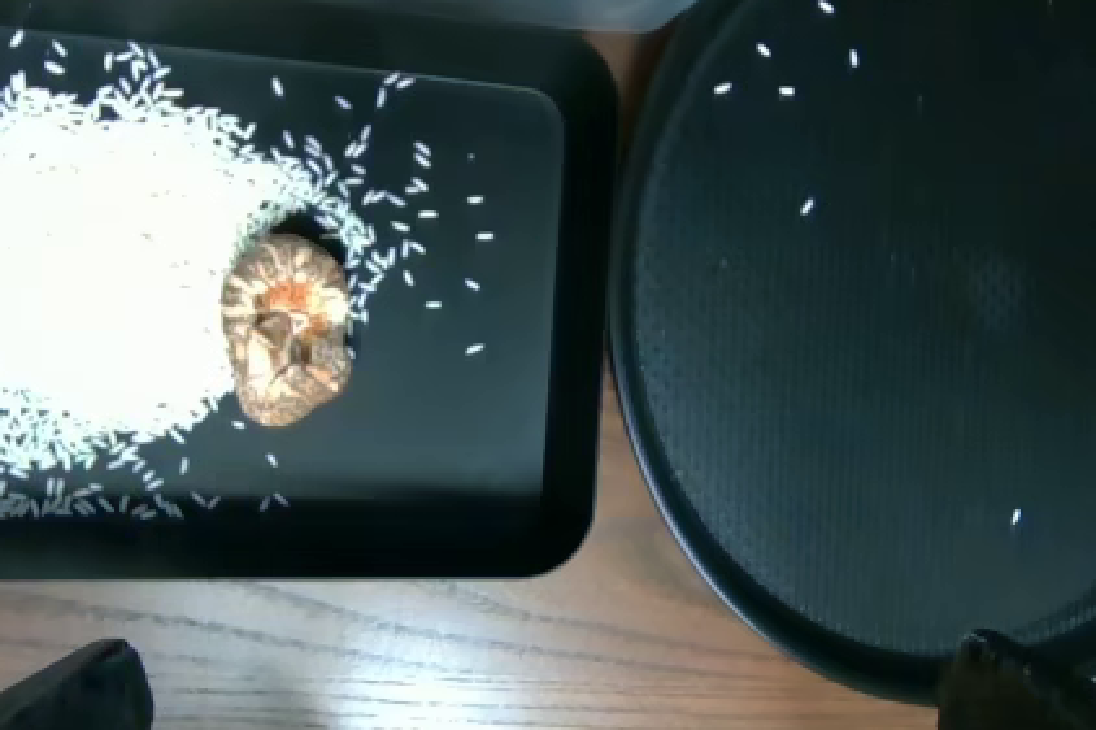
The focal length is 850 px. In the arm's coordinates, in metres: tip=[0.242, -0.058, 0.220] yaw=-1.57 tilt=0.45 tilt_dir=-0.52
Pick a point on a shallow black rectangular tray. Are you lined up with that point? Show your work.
Shallow black rectangular tray: at (432, 474)
Spot straight below the gripper: (404, 429)
Offset right in the image: about 0.010 m
Offset up in the image: about -0.017 m
Image right, in the arm's axes = (cos(yaw), sin(yaw)) = (cos(-1.57), sin(-1.57)) = (0.001, -1.000)
Image up, in the arm's axes = (-sin(yaw), cos(yaw)) = (1.000, 0.001)
Move = offset right * image right + offset up * image up = 0.010 * (0.001, -1.000) + (-0.017) * (1.000, 0.001) = (-0.017, -0.010) m
Target = tip + move = (0.242, -0.058) + (-0.017, -0.010) = (0.225, -0.068) m
Distance to move = sqrt((-0.017)^2 + (-0.010)^2) = 0.01972 m
Lined up (within 0.02 m)? 0.01972 < 0.02, so yes
